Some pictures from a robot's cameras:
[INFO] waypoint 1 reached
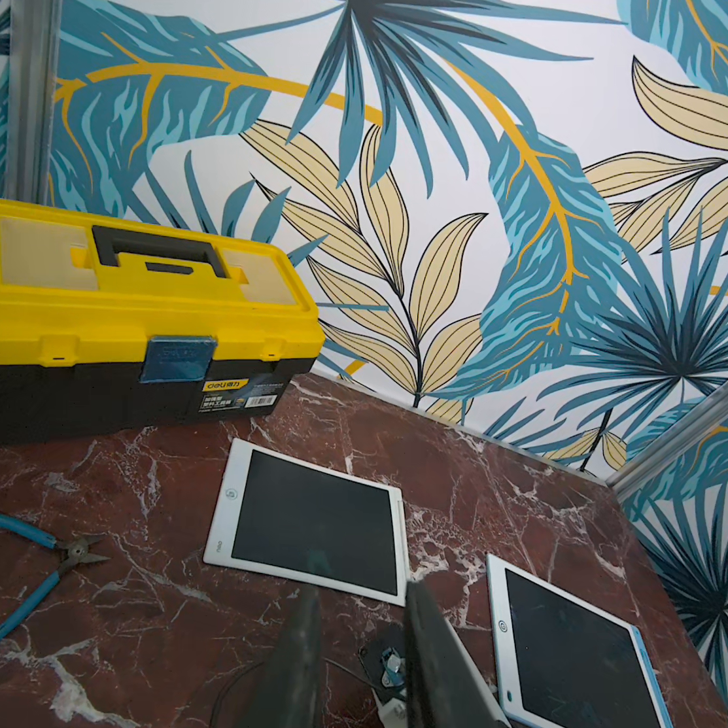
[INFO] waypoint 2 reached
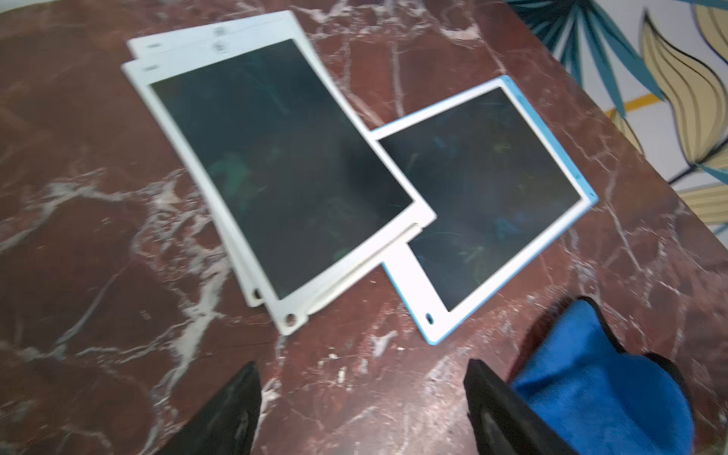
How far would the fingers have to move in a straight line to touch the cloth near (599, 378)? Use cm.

24.4 cm

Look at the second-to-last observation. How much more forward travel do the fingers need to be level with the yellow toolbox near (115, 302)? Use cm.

30.7 cm

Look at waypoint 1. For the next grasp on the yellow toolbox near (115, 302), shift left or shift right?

Left

